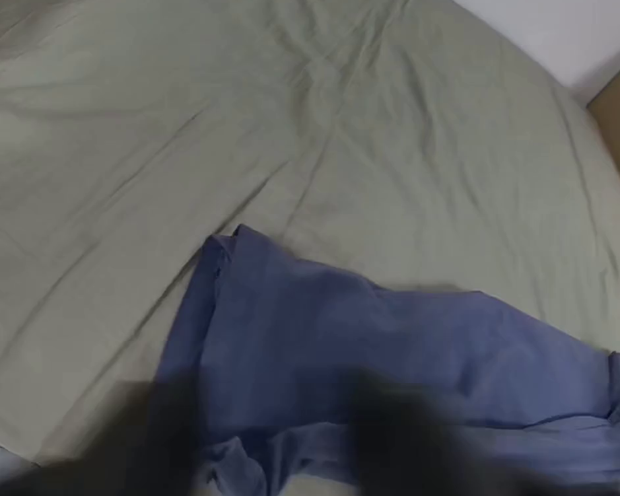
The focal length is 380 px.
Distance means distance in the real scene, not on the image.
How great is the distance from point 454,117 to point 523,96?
0.36 meters

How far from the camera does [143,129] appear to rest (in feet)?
0.84

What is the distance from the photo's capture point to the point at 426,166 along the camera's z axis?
383 millimetres

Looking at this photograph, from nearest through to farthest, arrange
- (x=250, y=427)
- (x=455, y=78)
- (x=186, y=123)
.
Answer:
(x=250, y=427) < (x=186, y=123) < (x=455, y=78)

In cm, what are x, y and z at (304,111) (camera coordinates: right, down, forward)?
(-0.4, -12.9, 34.1)

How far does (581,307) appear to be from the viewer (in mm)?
409

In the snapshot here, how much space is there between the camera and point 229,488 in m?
0.17

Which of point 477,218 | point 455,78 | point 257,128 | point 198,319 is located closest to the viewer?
point 198,319

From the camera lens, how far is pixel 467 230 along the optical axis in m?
0.36

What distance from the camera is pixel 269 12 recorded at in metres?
0.41

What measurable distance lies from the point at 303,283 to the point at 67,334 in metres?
0.14

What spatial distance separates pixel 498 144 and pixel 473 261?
253 millimetres

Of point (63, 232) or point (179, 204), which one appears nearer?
point (63, 232)

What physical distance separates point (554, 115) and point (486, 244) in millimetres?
622

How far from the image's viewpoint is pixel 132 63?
0.28 metres

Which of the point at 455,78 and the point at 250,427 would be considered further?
the point at 455,78

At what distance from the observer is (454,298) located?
29.6 centimetres

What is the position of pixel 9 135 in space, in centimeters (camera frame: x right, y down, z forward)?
(-21.7, -7.9, 20.5)

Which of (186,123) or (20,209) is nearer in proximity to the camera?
(20,209)

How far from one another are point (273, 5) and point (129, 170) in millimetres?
339

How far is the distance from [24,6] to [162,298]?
0.36 m

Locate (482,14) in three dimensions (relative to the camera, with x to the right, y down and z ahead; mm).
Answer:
(536, -680, 911)

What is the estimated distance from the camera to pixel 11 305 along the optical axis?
16.6cm
